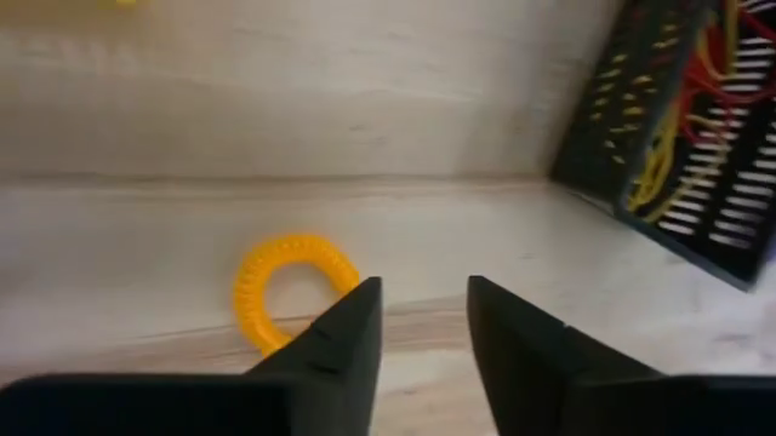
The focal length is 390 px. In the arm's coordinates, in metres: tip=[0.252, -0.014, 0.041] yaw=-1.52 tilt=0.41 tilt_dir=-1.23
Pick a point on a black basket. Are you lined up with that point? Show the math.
Black basket: pixel (712, 228)
Going straight down, the gripper lands at: (362, 237)
Offset right in the picture ~ 0.174 m
Offset up in the picture ~ -0.006 m (as if seen from straight overhead; perspective puts the point's pixel above the landing spot)
Picture right, in the arm's axes = (cos(yaw), sin(yaw)) = (cos(-1.52), sin(-1.52)) = (0.051, -0.999)
Picture up, in the arm's axes = (-sin(yaw), cos(yaw)) = (0.999, 0.051)
Move = offset right * picture right + offset up * picture up = 0.174 * (0.051, -0.999) + (-0.006) * (0.999, 0.051) = (0.003, -0.174) m
Goal = tip + move = (0.252, -0.014) + (0.003, -0.174) = (0.255, -0.188) m
Length of the move = sqrt(0.003**2 + (-0.174)**2) = 0.174 m
Lined up (within 0.02 m)? 0.174 >= 0.02, so no
